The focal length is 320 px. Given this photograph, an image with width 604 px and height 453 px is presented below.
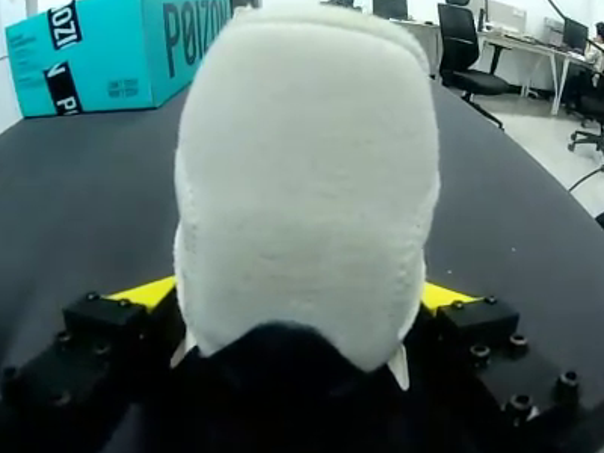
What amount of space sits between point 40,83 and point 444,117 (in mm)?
562

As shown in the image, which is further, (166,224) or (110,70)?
(110,70)

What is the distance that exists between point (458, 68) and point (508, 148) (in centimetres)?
228.4

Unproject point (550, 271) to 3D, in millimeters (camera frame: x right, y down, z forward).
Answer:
(153, 36, 152)

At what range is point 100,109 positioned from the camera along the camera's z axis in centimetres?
34.3

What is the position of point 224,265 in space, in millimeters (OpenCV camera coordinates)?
(-14, 7, 58)

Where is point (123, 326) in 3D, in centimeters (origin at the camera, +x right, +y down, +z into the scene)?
(-4.1, 2.6, 6.4)

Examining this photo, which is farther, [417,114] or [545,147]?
[545,147]

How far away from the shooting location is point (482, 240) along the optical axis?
177 mm

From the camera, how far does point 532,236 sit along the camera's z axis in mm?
177

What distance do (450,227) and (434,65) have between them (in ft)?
11.70

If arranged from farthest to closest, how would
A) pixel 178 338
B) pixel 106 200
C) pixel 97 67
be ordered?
pixel 97 67 → pixel 106 200 → pixel 178 338

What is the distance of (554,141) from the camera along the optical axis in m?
2.04

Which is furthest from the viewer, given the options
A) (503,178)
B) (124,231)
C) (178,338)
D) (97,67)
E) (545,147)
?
(545,147)

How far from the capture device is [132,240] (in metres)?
0.17

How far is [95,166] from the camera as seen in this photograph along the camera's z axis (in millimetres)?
236

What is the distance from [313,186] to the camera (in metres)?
0.05

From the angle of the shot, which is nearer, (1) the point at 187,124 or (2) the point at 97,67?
(1) the point at 187,124

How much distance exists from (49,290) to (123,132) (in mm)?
219

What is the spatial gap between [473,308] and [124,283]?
0.16 meters

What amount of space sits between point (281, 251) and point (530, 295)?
0.527 ft

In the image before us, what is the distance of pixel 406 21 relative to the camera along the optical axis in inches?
88.37

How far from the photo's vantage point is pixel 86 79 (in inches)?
12.30
